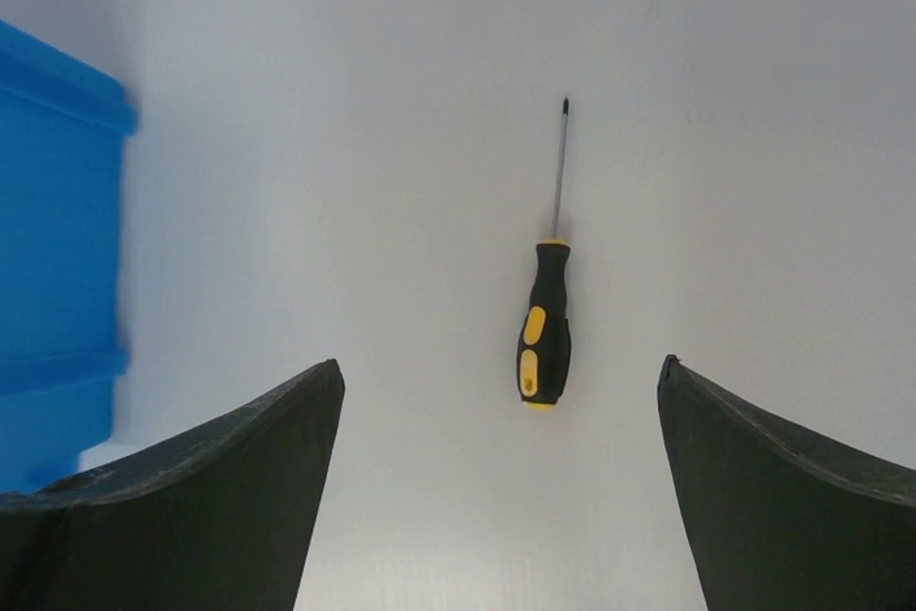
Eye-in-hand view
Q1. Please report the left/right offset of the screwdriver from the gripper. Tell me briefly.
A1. About 0.8 inches right.

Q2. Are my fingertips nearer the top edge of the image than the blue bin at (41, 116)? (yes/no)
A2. No.

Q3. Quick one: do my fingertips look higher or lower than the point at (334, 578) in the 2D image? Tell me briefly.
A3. The fingertips are higher in the 2D image.

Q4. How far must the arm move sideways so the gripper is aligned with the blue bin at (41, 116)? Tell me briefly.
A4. Maybe 8.6 inches left.

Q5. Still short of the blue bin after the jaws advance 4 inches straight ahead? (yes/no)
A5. Yes.

